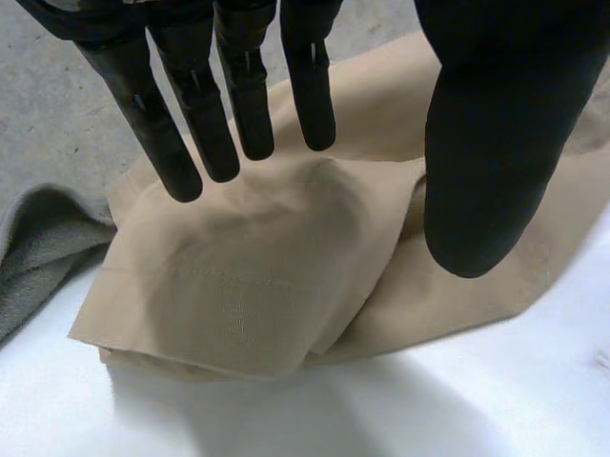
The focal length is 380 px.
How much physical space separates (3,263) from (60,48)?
0.418m

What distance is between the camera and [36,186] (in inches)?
12.30

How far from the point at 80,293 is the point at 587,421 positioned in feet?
1.278

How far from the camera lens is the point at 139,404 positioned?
0.235m

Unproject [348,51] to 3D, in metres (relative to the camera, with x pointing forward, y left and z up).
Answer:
(0.779, -0.089, 0.377)

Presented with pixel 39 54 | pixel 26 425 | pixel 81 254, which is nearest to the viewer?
pixel 26 425

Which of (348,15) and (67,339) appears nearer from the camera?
(67,339)

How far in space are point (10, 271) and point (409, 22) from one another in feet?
2.825

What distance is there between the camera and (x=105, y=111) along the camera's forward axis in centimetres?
61.1

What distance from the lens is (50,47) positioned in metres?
0.555

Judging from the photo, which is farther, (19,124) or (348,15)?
(348,15)

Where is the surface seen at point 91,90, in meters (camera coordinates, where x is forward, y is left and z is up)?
(0.594, 0.343, 0.226)

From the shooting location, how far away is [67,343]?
282 millimetres

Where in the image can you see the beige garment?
(258, 276)

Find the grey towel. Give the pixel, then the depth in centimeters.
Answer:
(38, 258), 32.3 centimeters

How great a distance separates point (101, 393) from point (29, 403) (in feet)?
0.148

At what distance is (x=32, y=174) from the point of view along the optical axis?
0.589 m

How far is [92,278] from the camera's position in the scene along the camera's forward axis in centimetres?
35.3

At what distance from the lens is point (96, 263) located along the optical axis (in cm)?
36.9
